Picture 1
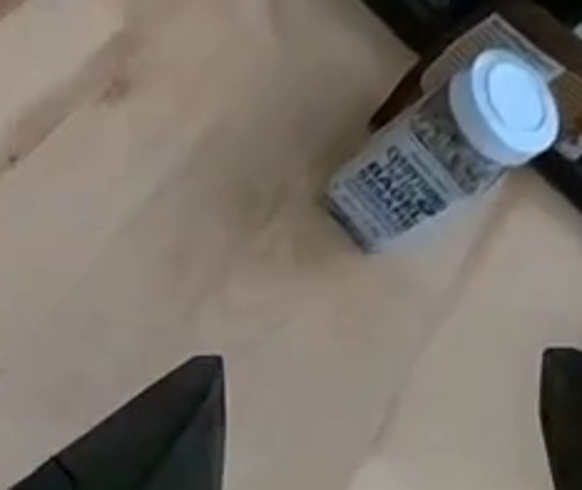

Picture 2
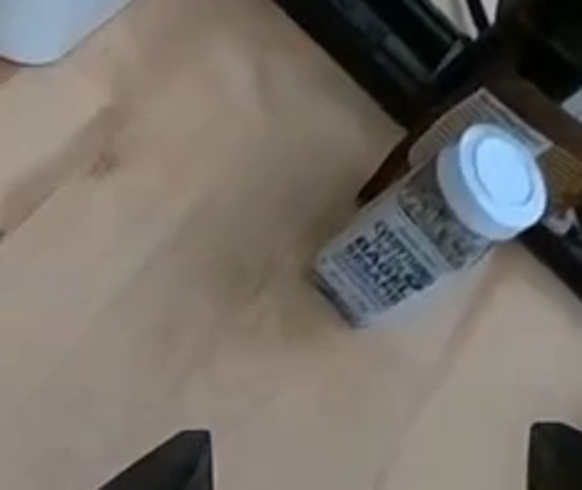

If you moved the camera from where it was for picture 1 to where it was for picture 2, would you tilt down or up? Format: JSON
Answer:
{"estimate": "up"}
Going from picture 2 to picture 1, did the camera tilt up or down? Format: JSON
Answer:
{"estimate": "down"}
